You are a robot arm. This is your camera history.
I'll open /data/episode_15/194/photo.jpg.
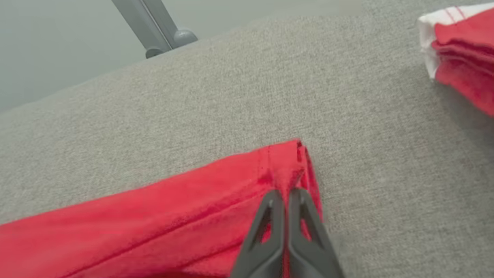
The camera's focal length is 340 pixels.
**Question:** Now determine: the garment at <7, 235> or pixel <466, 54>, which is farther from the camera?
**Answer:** the garment at <7, 235>

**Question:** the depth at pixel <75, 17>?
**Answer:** 611 mm

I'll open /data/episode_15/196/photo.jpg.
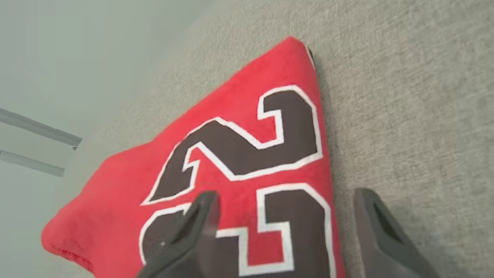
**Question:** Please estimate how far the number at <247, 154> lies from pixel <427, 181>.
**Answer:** 64 mm

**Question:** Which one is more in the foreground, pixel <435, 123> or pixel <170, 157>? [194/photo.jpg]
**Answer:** pixel <435, 123>

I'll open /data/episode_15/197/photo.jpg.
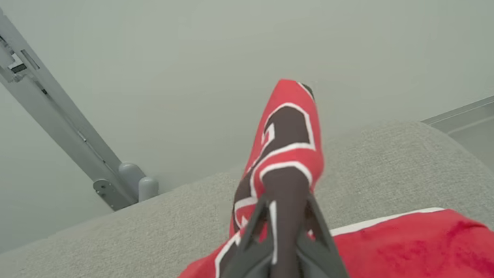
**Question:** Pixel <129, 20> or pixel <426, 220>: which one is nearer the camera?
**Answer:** pixel <426, 220>

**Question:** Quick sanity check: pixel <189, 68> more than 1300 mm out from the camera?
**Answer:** no

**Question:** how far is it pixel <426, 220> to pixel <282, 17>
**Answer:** 465 mm

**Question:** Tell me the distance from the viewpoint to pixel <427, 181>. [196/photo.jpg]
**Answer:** 100 mm

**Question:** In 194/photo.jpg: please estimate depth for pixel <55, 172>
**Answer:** 228 mm

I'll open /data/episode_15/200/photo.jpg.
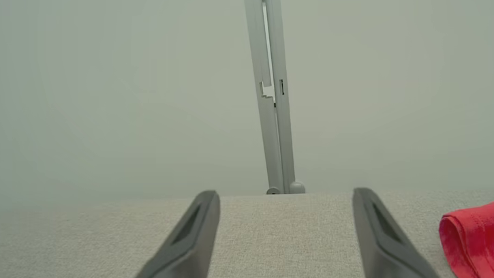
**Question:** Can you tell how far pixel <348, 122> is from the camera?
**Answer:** 782 mm

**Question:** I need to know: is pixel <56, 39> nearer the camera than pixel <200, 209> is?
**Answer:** no

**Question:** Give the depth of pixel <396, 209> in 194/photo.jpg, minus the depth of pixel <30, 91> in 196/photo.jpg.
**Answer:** -863 mm

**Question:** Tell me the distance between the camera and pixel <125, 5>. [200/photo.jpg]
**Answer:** 808 mm

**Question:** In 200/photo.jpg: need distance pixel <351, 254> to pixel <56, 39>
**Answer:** 855 mm

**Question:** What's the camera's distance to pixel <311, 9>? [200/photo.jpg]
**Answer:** 736 mm

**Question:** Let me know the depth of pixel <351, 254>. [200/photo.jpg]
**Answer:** 337 mm

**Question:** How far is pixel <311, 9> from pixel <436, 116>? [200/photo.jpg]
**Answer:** 368 mm

